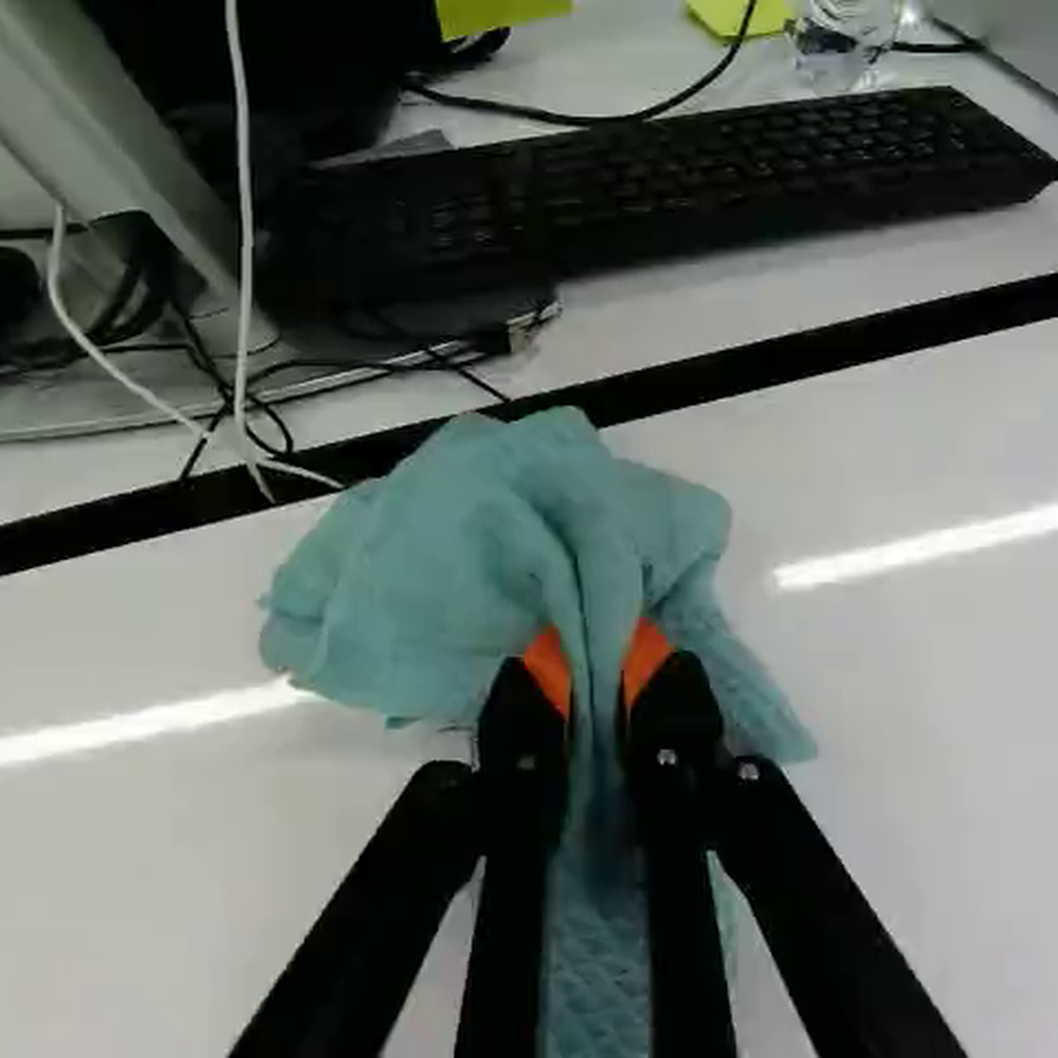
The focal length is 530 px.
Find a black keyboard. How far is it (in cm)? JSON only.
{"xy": [549, 208], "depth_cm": 28.2}
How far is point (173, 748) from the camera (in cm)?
20.7
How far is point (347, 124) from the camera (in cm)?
35.9
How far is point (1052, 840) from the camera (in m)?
0.173
